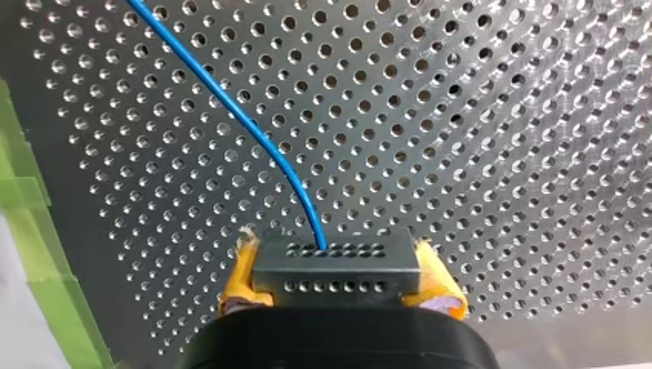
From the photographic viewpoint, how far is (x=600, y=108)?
30.8 cm

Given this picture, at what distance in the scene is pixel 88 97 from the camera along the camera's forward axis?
322 millimetres

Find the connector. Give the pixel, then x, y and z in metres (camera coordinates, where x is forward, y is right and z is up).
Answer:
(337, 257), at (0.125, 0.003, -0.016)

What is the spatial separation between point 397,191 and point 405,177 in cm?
1.2

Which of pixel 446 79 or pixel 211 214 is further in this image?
pixel 211 214

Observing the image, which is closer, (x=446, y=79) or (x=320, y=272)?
(x=320, y=272)

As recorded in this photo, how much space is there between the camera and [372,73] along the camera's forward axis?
305 mm

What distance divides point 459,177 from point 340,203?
0.09 m

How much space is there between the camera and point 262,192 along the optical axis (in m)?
0.35

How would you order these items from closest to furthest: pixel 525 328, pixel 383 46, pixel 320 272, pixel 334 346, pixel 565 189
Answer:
pixel 334 346 → pixel 320 272 → pixel 383 46 → pixel 565 189 → pixel 525 328

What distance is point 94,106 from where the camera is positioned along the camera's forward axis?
32.5cm

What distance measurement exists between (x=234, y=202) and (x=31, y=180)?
15.4 cm

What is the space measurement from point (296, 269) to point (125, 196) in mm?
275

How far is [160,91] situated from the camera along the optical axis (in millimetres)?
318

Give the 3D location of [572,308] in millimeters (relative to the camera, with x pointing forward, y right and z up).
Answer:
(375, 197, -89)

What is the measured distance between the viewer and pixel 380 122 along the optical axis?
12.62 inches

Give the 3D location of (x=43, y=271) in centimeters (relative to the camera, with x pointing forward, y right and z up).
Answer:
(38.7, -23.6, -6.1)

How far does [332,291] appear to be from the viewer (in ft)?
0.40
